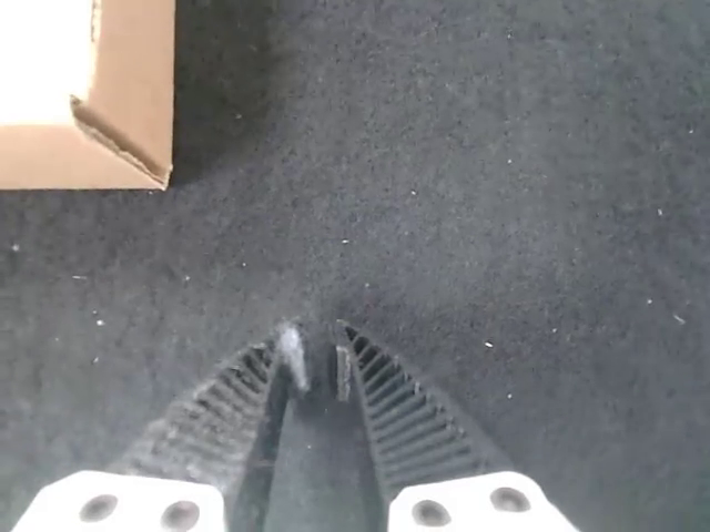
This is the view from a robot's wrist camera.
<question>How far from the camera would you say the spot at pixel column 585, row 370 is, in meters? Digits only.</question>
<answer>0.140</answer>
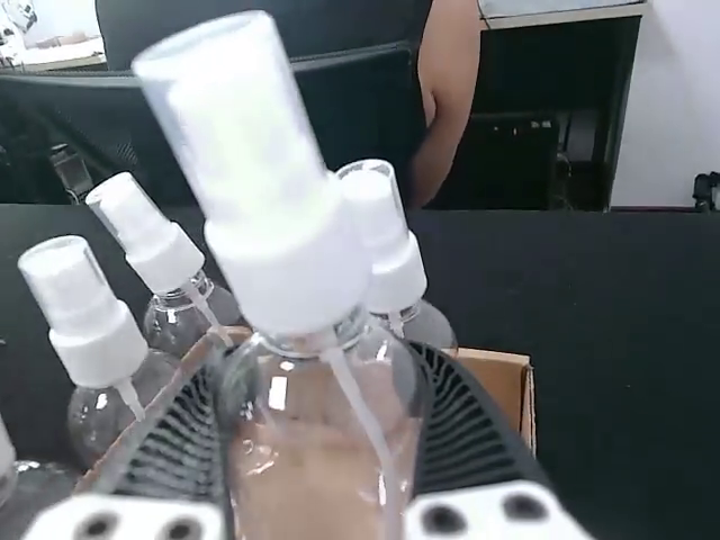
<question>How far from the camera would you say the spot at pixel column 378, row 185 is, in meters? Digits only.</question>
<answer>0.138</answer>
